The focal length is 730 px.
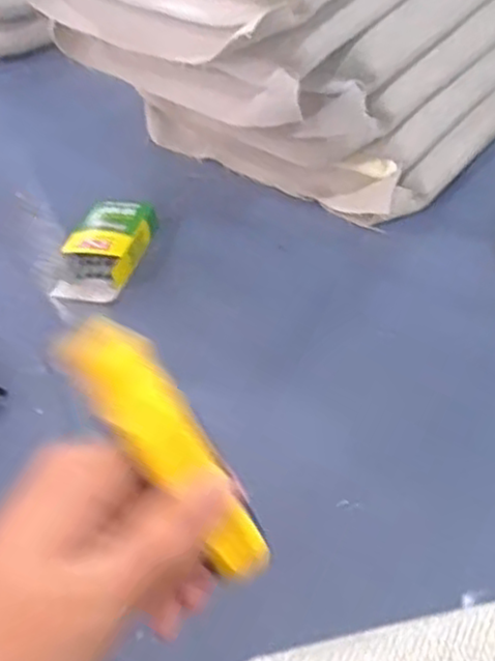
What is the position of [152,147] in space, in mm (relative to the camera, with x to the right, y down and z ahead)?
(-139, -273, 1102)

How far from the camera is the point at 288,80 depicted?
75.5cm

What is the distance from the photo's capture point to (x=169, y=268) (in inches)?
34.79

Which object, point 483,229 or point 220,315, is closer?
point 220,315

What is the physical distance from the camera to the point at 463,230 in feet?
2.92

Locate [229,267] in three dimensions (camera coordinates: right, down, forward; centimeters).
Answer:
(-2.0, -7.4, 86.9)

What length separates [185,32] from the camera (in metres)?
0.81

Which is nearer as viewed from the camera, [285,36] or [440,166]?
[285,36]

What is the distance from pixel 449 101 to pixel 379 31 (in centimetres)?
16.6

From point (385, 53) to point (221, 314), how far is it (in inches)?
13.72

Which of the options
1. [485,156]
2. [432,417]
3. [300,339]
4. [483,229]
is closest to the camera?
[432,417]

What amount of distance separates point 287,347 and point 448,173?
36.0cm

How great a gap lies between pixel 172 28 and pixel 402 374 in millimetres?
466

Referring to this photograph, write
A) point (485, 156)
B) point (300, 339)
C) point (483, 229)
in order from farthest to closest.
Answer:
point (485, 156), point (483, 229), point (300, 339)

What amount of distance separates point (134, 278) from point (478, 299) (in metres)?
0.40

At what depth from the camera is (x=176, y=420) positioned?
279mm

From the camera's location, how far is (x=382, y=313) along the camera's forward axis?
2.551ft

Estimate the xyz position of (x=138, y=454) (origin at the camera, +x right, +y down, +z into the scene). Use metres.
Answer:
(-0.039, 0.045, 0.275)

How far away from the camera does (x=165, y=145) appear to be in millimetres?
1088

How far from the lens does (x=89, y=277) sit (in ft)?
2.86

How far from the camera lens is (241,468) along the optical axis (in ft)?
2.13

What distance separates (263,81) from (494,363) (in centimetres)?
37.9

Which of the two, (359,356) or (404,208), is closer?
(359,356)
